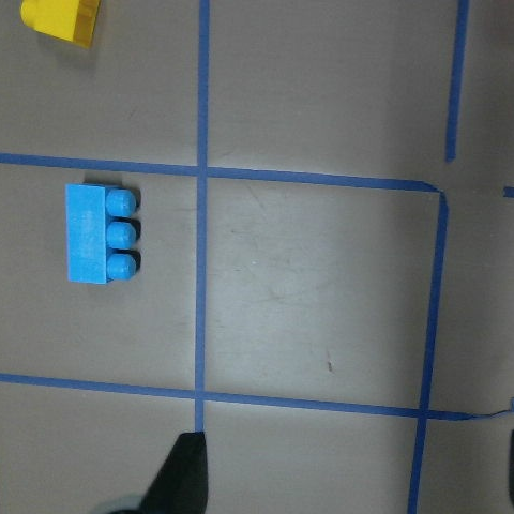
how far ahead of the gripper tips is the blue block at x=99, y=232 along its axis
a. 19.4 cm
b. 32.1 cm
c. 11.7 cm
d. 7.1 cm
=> b.
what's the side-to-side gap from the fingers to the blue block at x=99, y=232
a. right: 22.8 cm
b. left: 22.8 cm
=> b.
